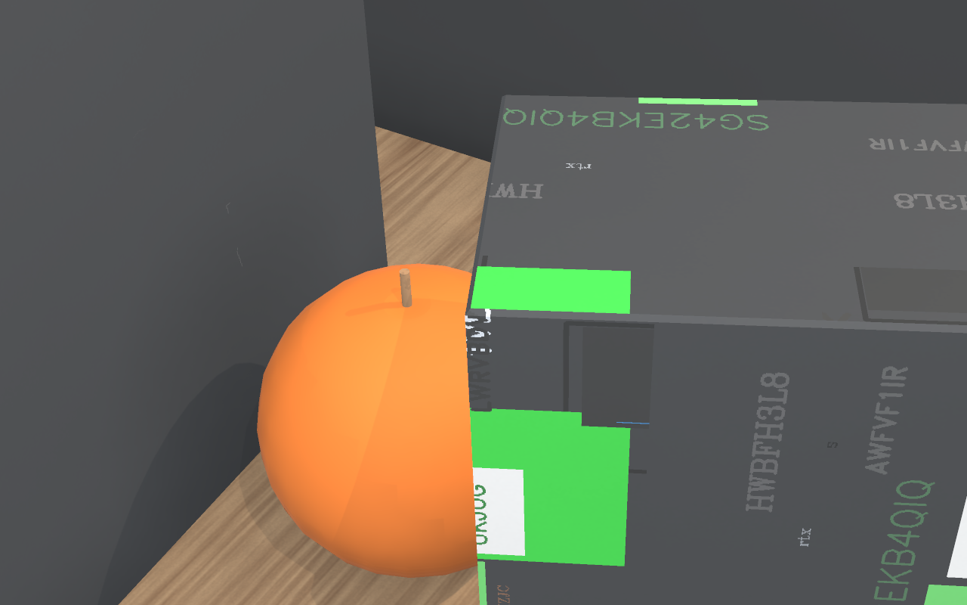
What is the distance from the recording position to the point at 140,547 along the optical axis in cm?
38.3

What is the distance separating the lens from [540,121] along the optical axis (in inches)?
10.02

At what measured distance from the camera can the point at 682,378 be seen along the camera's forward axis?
0.22 metres

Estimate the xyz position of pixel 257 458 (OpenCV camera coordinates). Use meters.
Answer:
(-0.067, 0.046, 0.423)

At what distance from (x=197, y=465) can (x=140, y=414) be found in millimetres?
36

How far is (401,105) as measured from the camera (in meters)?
0.58

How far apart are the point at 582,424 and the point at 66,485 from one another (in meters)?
0.17

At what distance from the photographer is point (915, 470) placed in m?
0.22

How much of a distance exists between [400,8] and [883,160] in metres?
0.34

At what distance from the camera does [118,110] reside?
326 millimetres

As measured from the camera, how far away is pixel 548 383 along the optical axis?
0.720 feet

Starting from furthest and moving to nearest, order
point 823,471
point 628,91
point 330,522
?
point 628,91
point 330,522
point 823,471

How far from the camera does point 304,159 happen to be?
40.3 centimetres

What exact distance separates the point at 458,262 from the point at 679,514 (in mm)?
270

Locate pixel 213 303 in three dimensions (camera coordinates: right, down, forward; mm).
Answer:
(-72, 0, 382)

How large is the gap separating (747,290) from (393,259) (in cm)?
29.5

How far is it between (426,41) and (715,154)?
0.32 metres

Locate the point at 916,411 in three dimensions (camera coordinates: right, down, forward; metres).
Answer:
(0.065, 0.016, 0.216)

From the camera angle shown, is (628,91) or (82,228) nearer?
(82,228)

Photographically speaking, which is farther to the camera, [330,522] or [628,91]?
[628,91]

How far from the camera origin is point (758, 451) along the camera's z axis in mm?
224

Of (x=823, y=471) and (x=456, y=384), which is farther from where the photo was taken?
(x=456, y=384)

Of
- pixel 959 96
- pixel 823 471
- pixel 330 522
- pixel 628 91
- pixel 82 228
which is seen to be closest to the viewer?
pixel 823 471
